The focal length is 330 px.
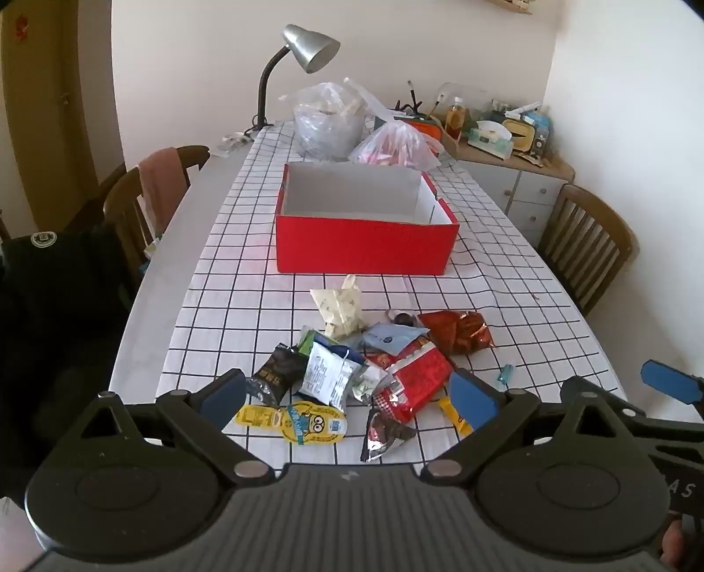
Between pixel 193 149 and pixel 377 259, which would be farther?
pixel 193 149

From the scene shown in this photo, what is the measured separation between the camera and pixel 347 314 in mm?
418

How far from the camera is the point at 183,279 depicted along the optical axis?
0.488 m

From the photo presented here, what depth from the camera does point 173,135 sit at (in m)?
1.075

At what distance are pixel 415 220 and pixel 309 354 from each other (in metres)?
0.419

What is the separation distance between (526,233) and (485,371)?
1.093m

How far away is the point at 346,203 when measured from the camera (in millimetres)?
664

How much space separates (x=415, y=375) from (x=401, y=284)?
0.195m

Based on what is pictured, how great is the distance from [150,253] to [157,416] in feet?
3.105

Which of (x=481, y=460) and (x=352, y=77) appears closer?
(x=481, y=460)

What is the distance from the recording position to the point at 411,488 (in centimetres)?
5.4

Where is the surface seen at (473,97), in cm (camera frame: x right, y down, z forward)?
(50.2, -78.7, 108.4)

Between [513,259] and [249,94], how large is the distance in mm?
1065

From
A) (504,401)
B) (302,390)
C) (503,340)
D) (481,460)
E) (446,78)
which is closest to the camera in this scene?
(481,460)

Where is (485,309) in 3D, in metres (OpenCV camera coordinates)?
(0.221, 0.027, 0.501)

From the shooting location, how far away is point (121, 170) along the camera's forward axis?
2.498 meters

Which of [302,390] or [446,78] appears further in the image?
[446,78]

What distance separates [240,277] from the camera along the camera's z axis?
1.651ft

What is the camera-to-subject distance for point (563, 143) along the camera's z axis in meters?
1.120

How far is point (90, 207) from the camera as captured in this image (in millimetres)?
2078

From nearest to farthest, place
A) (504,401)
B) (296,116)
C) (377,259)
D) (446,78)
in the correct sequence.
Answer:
1. (504,401)
2. (377,259)
3. (296,116)
4. (446,78)

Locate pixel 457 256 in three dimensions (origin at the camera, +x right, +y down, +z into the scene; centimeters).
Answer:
(20.8, -7.0, 60.2)

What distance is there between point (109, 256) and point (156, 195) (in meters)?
0.264
